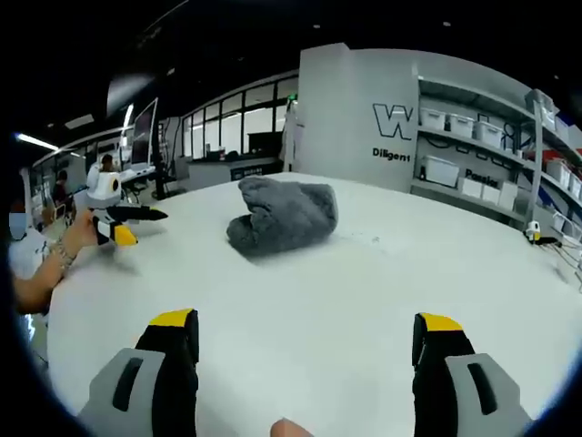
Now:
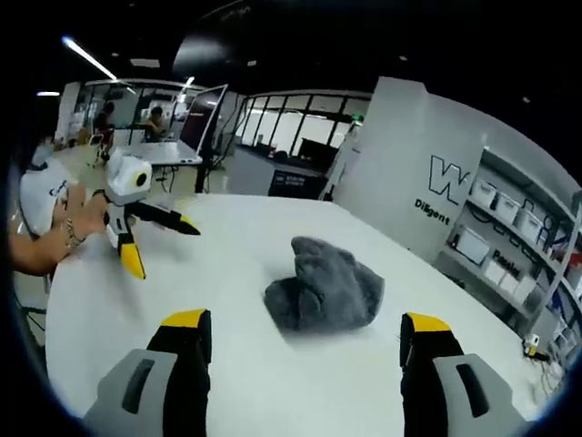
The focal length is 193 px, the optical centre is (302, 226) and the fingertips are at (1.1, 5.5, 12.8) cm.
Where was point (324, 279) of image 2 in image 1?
[267, 194]
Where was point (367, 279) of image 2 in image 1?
[315, 190]
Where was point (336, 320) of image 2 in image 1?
[290, 225]
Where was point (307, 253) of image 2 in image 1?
[250, 183]
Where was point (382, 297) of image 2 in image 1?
[335, 200]
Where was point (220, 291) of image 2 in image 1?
[190, 248]
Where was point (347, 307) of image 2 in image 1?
[299, 212]
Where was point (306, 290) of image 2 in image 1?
[254, 208]
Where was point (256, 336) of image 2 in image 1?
[225, 267]
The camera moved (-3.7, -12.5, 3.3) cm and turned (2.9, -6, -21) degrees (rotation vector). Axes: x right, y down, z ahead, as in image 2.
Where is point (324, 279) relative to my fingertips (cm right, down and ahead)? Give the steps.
In image 1: (267, 194)
Lens distortion: small
Corrected for the turn = (267, 194) rotated by (-2.9, 6, 21) degrees = (299, 197)
Disparity in y = 197 - 279 = -82 px
Pixels from centre = 197 - 226 = -29 px
Depth = (focal length * move down - pixels from centre * move ahead) / disparity = (193 * (-12.5) - (-29) * 3.3) / (-82) = (-2412.5 - (-95.7)) / (-82) = -2316.8 / (-82) = 28.3 cm
Right of the camera ~ 3.3 cm
Down from the camera ~ 7.9 cm
From the fingertips = (right, down, depth) - fingertips = (3.3, 7.9, 28.3) - (1.1, 5.5, 12.8) = (2.2, 2.4, 15.5) cm
Would closing now pinch that exact spot? no
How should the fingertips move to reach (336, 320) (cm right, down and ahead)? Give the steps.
In image 1: (290, 225)
Lens distortion: too large to triangulate
Depth by eye ~ 25.5 cm
Right of the camera ~ 5.0 cm
Down from the camera ~ 13.6 cm
From the fingertips = (right, down, depth) - fingertips = (5.0, 13.6, 25.5) - (1.1, 5.5, 12.8) = (3.9, 8.1, 12.7) cm
Would closing now pinch that exact spot? no
